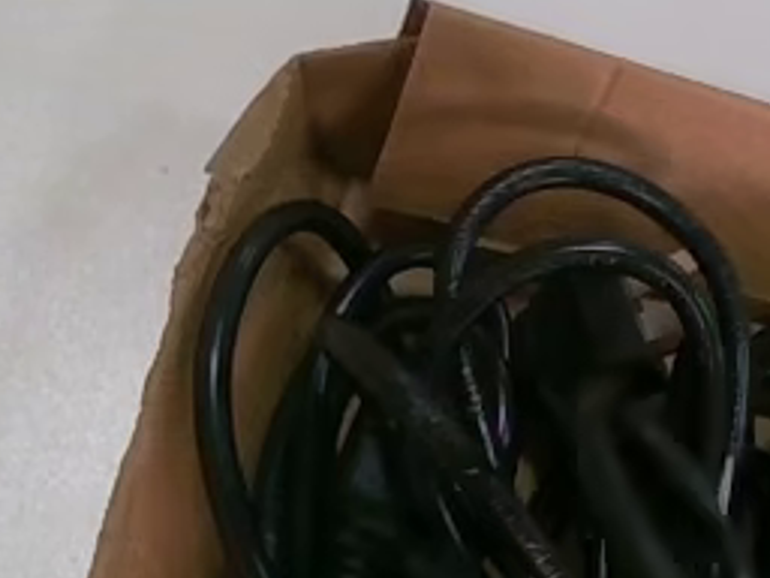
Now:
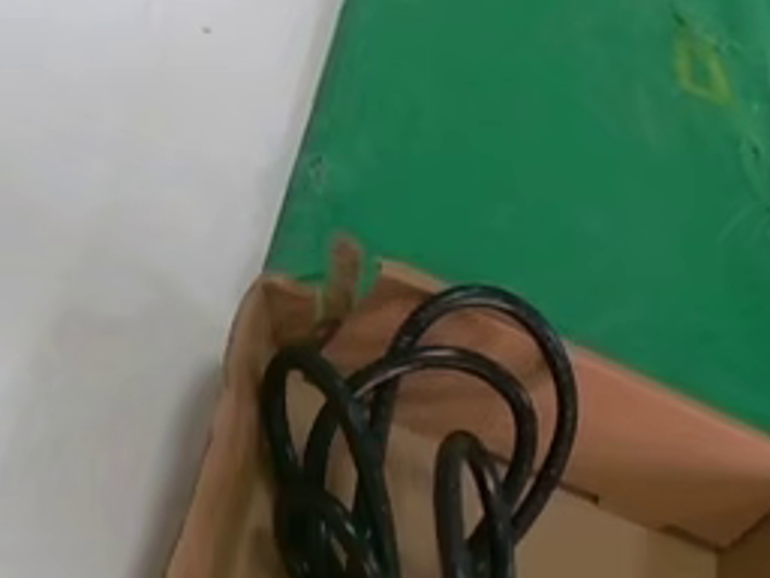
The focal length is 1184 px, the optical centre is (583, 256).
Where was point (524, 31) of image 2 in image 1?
out of view
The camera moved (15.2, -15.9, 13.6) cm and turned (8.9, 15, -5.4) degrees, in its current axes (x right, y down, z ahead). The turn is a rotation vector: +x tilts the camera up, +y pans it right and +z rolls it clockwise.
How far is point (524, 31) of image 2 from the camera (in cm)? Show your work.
In image 1: out of view, so can't triangulate
Depth by eye ≈ 51.3 cm
